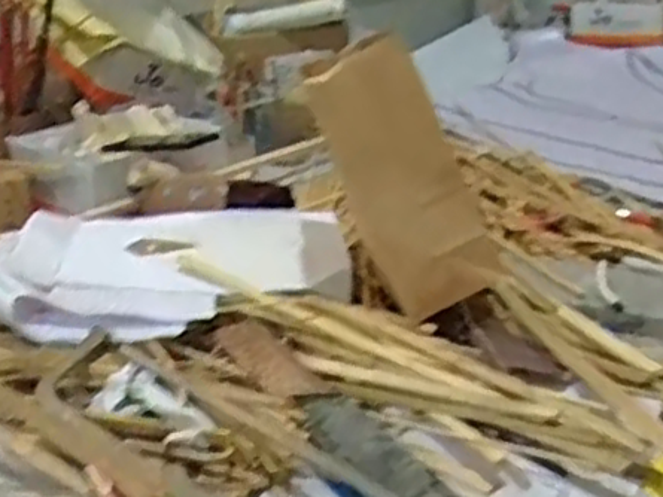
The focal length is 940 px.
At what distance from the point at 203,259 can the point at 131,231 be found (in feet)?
0.40

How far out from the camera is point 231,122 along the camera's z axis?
5.064 feet

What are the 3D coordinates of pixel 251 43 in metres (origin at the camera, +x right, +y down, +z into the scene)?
(-0.155, -0.396, 1.809)

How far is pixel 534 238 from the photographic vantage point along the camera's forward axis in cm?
119.0

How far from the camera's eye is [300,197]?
1516 mm

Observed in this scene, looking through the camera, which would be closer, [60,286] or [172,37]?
[60,286]

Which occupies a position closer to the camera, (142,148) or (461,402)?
(461,402)

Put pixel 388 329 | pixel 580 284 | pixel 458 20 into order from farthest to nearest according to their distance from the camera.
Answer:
pixel 458 20, pixel 580 284, pixel 388 329

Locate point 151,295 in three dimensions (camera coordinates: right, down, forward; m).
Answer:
(-0.173, 0.045, 0.895)

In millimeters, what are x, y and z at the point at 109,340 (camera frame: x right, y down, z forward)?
(-194, 80, 816)

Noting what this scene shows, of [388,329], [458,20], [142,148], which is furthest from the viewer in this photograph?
[458,20]

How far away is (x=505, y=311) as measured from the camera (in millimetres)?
959

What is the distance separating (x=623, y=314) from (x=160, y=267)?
47.5cm

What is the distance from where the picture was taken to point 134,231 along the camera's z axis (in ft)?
3.48

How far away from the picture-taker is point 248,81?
1.57 meters

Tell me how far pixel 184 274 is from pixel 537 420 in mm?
389

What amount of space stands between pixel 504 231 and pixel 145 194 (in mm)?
475

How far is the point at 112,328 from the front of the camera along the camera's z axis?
838 millimetres

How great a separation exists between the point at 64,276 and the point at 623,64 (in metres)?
1.72

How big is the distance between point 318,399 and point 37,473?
23.0cm

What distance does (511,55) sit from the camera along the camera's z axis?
242.9 cm

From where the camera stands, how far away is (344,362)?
2.800 feet
